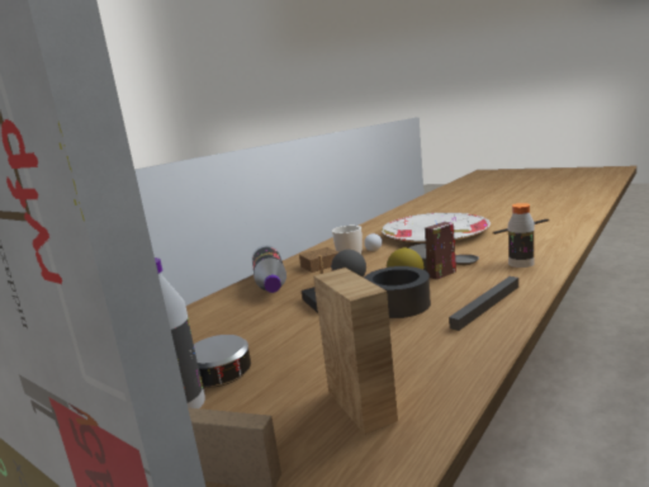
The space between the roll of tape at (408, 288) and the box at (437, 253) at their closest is 0.070 m.
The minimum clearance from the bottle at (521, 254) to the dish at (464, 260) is 0.054 m.
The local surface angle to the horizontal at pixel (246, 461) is 90°.
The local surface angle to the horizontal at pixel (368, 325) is 90°.
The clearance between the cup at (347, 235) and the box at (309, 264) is 0.017 m.
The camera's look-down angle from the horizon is 15°.
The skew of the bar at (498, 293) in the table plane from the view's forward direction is 48°.
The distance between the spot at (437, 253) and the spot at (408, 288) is 0.165 m.
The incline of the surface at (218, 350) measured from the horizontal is 0°.
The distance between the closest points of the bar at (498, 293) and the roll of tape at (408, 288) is 0.062 m.
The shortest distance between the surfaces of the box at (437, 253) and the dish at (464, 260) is 0.026 m.
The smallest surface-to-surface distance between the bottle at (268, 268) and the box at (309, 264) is 0.040 m.
